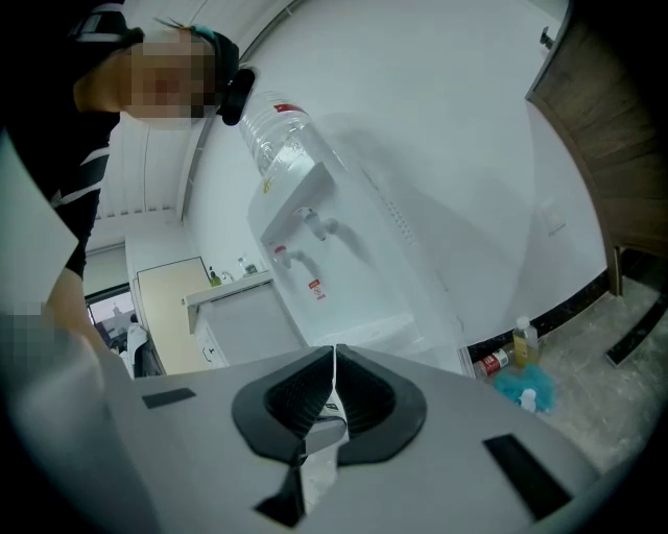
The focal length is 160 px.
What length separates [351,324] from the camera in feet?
1.015

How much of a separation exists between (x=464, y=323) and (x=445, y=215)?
0.377m

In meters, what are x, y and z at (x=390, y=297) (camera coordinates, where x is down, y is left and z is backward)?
(0.054, -0.094, -0.252)

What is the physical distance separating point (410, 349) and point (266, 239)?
384 mm

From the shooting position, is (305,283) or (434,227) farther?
(434,227)

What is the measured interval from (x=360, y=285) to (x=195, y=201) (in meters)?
2.575

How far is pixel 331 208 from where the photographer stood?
0.277 meters

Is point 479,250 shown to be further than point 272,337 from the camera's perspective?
No

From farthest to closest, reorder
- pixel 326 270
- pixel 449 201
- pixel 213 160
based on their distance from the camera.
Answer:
pixel 213 160
pixel 449 201
pixel 326 270

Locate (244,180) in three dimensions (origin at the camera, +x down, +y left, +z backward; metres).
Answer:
(-0.568, 0.603, -0.901)

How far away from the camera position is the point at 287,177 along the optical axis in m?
0.275

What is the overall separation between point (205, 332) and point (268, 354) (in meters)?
0.337

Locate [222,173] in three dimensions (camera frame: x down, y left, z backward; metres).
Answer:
(-0.792, 0.962, -1.076)

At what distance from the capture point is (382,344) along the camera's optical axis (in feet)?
0.758

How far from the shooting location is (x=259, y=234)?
0.369 metres

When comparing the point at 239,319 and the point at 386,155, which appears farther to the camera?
the point at 239,319

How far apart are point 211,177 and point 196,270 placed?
1.356 meters

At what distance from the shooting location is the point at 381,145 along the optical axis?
459 millimetres

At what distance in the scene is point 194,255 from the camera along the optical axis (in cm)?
195.1

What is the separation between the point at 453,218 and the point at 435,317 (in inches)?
14.88

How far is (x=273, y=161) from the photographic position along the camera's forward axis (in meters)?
0.289

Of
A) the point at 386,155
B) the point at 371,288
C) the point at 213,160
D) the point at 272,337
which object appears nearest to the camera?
the point at 371,288

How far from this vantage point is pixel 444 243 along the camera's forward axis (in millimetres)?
437
